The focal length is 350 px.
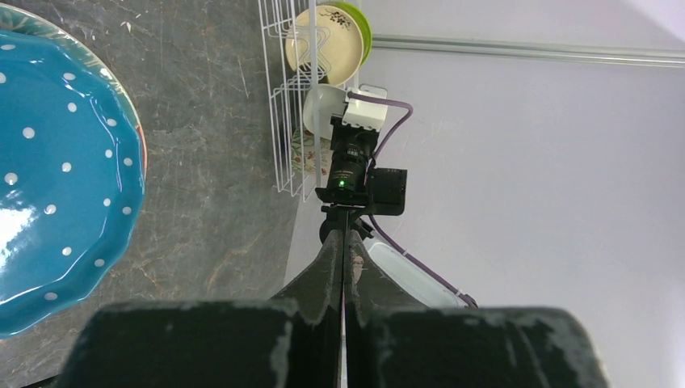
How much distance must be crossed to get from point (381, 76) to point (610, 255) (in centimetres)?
69.8

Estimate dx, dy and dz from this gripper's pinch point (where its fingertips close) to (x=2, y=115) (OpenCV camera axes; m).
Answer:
(-0.222, -0.070, 0.075)

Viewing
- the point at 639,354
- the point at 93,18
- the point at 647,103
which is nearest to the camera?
the point at 93,18

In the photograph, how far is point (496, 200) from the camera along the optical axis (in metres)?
0.842

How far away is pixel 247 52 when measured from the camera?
1.798 ft

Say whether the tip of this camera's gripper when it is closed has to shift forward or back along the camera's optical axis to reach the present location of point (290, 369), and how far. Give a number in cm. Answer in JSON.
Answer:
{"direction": "back", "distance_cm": 11.4}

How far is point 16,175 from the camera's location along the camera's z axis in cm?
23.7

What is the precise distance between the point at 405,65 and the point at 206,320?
998 millimetres

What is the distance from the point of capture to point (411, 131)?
0.912 meters

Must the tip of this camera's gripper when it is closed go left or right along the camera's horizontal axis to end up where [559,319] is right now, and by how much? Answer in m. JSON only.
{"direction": "right", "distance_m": 0.022}

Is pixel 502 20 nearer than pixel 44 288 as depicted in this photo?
No

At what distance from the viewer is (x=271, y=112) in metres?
0.661

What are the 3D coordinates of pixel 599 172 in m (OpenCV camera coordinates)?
(0.585, -0.052, 0.802)

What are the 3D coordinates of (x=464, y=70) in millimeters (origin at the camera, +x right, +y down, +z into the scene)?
(304, -325, 910)

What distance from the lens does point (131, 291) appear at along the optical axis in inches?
15.11

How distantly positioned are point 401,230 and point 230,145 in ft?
1.599

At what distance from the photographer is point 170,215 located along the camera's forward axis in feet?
1.407

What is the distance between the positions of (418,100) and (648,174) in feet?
1.811

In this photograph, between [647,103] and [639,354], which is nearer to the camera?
[639,354]

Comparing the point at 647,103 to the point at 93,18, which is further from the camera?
the point at 647,103

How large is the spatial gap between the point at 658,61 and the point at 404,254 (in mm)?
788

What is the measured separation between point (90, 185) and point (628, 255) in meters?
0.972

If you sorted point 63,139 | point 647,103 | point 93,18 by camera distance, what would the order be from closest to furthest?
1. point 63,139
2. point 93,18
3. point 647,103

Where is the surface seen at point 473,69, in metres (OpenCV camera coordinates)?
(0.328, -0.328, 0.906)

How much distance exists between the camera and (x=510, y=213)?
0.830 m

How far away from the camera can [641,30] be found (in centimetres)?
80.5

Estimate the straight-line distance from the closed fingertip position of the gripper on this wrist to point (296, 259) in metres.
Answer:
0.763
